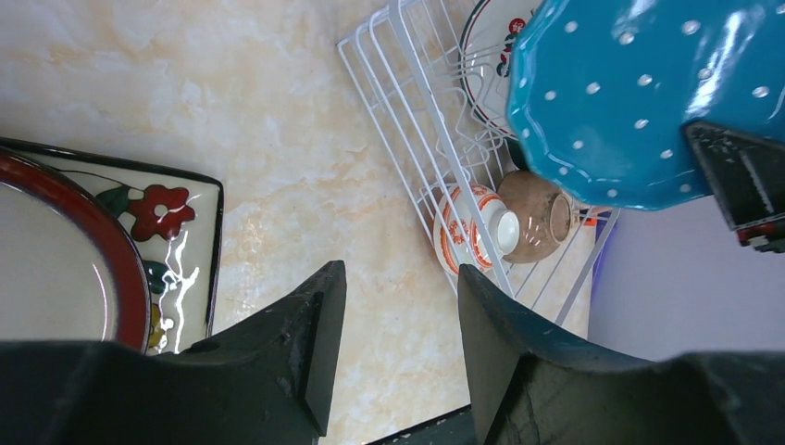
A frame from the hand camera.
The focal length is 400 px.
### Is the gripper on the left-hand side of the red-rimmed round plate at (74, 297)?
no

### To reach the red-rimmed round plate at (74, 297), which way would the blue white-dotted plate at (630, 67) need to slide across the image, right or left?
left

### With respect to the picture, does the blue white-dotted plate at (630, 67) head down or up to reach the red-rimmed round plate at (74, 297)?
down

